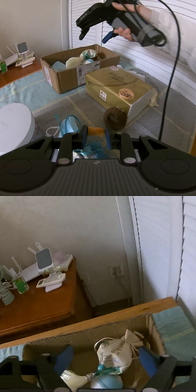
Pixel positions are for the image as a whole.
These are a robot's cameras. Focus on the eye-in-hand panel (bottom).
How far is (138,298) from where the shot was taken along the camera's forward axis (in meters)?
0.994

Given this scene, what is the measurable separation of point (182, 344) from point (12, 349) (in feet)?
1.300

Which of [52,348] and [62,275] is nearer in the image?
[52,348]

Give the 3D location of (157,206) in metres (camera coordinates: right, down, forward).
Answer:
(0.170, -0.271, 0.373)

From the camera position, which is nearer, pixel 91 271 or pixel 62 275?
pixel 62 275

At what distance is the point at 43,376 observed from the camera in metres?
0.064

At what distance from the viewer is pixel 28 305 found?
554mm

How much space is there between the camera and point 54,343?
242 mm

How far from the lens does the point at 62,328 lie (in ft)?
1.144

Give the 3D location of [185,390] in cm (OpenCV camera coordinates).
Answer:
(3.7, 4.0, 4.6)

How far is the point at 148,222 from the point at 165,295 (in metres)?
0.286

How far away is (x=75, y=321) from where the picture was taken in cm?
49.1

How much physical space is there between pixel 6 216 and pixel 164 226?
2.349ft

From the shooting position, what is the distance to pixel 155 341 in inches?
8.26

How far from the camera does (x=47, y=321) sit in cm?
47.4

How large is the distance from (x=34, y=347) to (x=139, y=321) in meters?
0.188

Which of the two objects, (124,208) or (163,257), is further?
(124,208)

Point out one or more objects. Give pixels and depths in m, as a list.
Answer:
- open cardboard box (81, 338): 0.241 m
- cream drawstring pouch (114, 354): 0.190 m
- wooden nightstand (37, 306): 0.531 m
